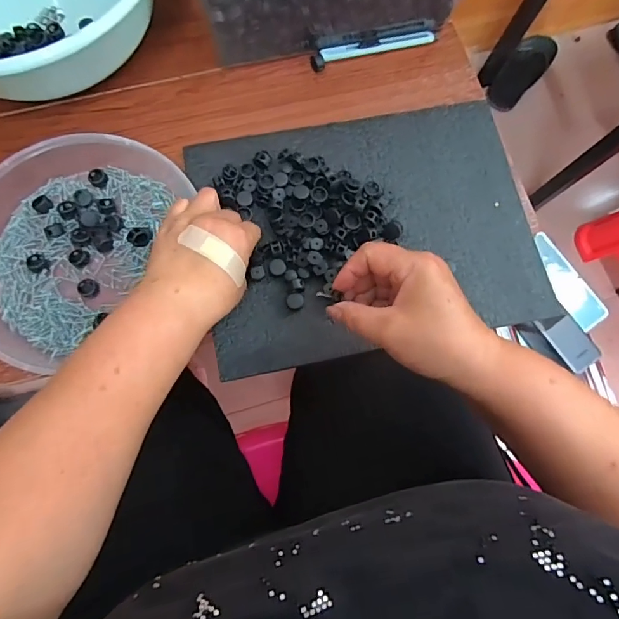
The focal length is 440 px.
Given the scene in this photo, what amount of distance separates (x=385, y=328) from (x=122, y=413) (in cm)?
17.7

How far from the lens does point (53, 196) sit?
0.442m

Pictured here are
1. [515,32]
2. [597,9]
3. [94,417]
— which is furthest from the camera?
[597,9]

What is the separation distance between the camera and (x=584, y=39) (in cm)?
122.8

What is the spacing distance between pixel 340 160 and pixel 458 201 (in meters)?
0.130

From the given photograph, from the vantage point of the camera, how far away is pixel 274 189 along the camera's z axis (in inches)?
17.52

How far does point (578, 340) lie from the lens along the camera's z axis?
640 millimetres

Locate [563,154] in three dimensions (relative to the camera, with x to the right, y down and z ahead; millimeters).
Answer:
(628, -386, 1115)

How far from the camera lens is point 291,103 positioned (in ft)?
1.628

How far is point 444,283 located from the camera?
30.1 cm

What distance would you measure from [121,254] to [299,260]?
17.6 cm

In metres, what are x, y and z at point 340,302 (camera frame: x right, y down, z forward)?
(0.023, -0.006, 0.335)

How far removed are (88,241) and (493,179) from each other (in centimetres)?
42.2

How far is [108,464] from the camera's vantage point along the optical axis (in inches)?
10.11

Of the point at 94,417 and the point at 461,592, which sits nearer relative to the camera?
the point at 461,592

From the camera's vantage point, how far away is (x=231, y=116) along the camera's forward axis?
0.489m

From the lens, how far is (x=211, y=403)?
510 mm

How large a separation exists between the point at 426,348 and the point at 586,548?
13.5 cm

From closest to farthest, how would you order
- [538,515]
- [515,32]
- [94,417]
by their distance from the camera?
[538,515] < [94,417] < [515,32]

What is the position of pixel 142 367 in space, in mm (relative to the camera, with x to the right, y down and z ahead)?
(-108, 37, 283)

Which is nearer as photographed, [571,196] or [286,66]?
[286,66]

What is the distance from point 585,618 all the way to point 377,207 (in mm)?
343

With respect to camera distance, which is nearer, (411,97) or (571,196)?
(411,97)
